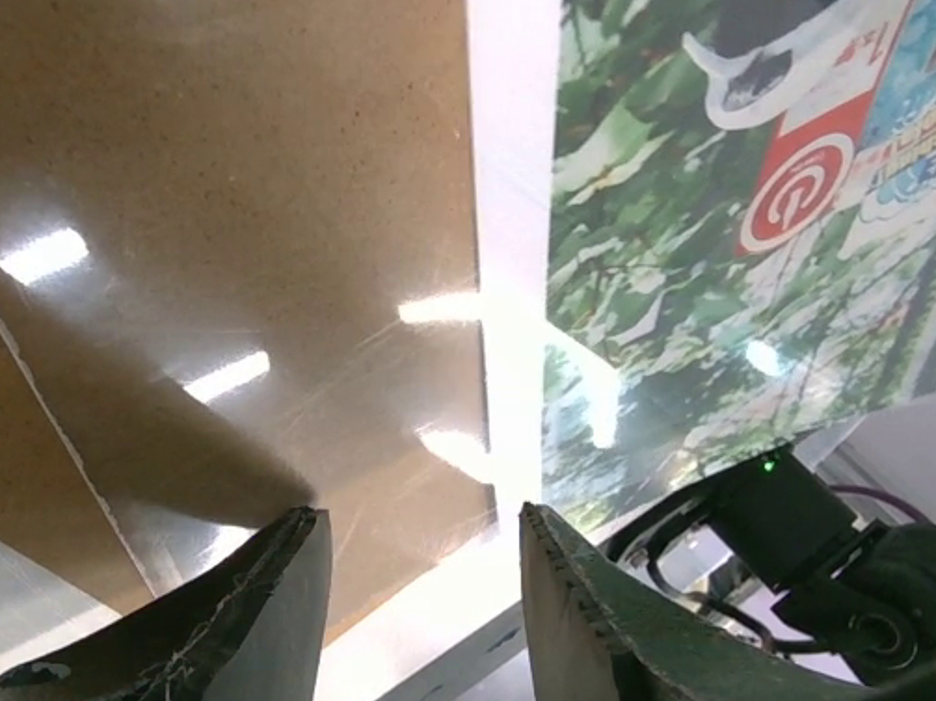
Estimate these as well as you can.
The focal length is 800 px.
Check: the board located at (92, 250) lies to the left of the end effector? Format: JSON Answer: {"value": true}
